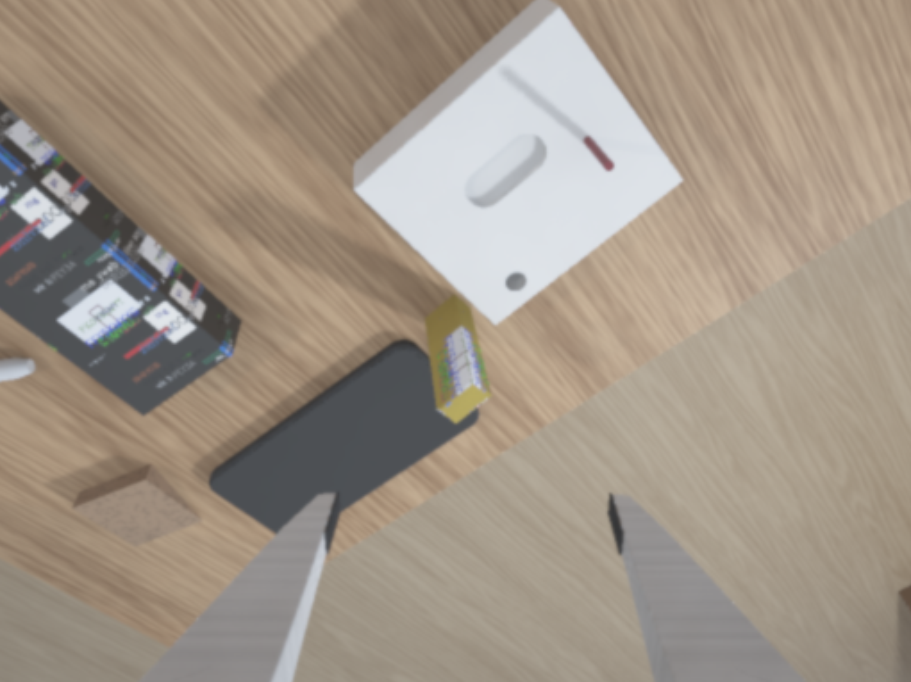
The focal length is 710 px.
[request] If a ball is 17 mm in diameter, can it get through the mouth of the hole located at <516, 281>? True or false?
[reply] false
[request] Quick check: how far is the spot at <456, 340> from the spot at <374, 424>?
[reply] ~90 mm
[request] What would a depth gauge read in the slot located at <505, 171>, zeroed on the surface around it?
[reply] ~4 mm
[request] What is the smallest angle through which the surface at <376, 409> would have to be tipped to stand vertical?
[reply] ~90 degrees
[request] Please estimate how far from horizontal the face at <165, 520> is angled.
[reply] ~13 degrees
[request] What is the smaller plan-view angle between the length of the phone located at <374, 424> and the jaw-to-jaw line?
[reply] ~37 degrees
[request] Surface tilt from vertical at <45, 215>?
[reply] ~90 degrees
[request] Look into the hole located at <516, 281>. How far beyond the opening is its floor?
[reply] ~10 mm
